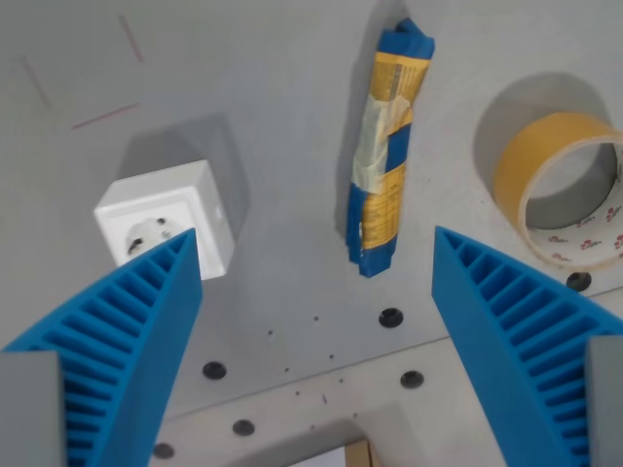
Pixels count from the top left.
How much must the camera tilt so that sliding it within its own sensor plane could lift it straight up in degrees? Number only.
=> 65
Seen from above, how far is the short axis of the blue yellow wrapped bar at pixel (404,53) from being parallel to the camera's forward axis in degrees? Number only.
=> 85
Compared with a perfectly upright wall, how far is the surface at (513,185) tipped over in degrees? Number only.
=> 0
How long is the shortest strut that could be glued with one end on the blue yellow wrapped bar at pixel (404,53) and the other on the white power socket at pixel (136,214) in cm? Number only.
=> 7.4
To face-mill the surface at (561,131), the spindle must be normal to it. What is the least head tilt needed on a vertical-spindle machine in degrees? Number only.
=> 89
